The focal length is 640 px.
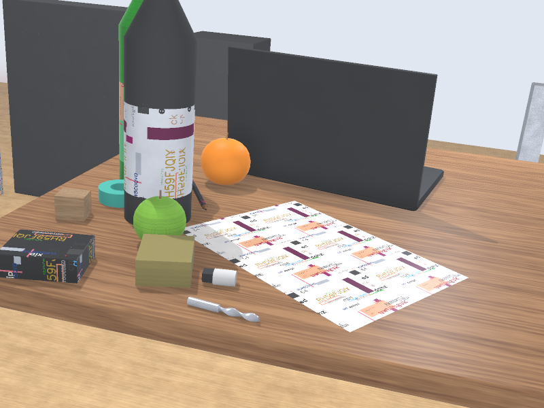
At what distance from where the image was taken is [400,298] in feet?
2.270

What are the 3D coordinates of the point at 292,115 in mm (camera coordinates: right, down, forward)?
(32, -134, 980)

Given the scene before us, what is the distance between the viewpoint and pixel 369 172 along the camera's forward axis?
96.0cm

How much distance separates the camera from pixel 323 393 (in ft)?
6.376

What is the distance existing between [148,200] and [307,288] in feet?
0.706

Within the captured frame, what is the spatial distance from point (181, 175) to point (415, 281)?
1.031ft

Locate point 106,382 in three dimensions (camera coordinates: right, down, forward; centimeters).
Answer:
(-49.3, 53.2, 191.0)

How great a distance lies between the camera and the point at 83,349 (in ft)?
6.749

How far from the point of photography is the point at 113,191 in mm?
879

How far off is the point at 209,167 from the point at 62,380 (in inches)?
48.01

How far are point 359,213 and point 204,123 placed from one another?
1.805 feet

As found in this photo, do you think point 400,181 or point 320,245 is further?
point 400,181

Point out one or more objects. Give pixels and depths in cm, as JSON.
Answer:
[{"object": "pencil", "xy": [198, 196], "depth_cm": 92.1}, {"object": "plug", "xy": [219, 277], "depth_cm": 68.0}, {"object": "block", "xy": [164, 261], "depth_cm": 66.6}]

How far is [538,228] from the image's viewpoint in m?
0.930

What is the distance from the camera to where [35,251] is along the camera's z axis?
668mm

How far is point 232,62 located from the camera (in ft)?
3.249

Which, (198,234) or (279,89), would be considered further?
(279,89)

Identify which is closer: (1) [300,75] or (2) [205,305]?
(2) [205,305]
